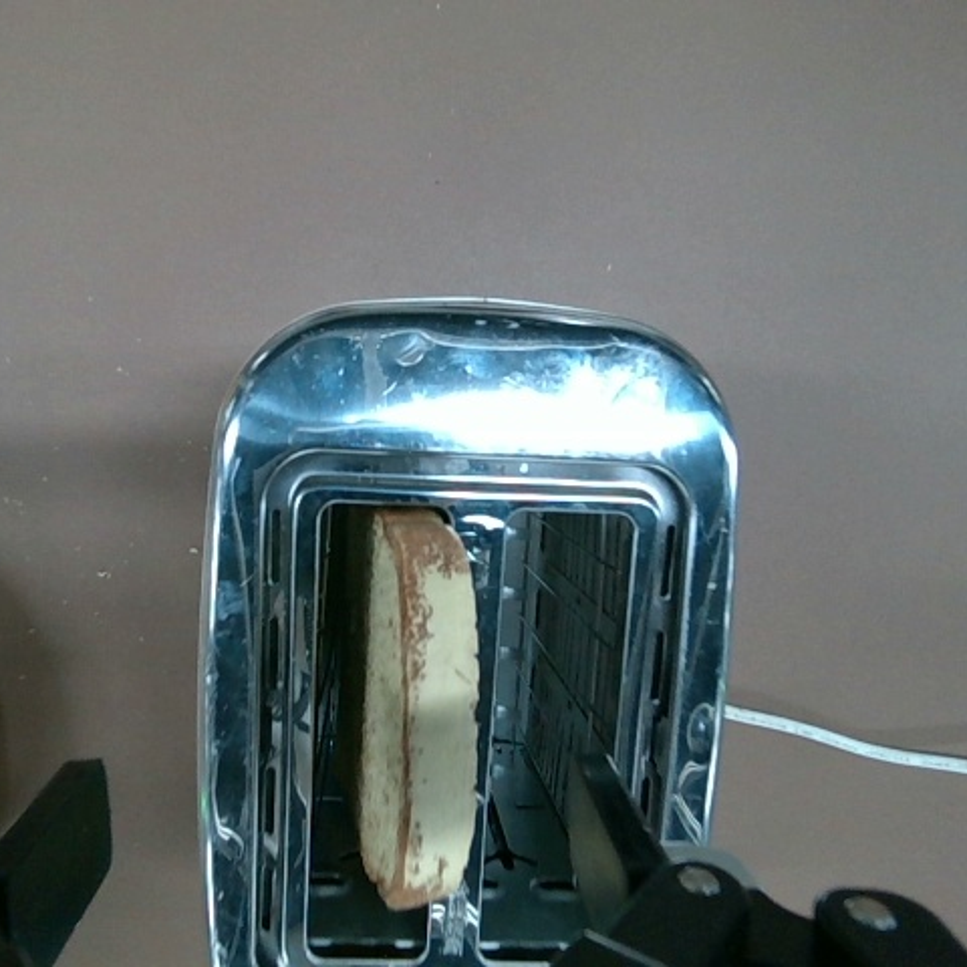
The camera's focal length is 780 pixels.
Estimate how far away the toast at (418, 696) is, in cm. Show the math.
True size ≈ 10.0 cm
Opposite edges: (413, 908), (423, 509)
Size in pixels = √((423 − 413)² + (908 − 509)²) = 399 px
Distance = focal length × true size ÷ size in pixels = 780 × 10.0 ÷ 399 = 19.5 cm
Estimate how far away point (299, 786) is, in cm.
22.6
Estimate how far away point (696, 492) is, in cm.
21.3
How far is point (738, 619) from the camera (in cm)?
40.4
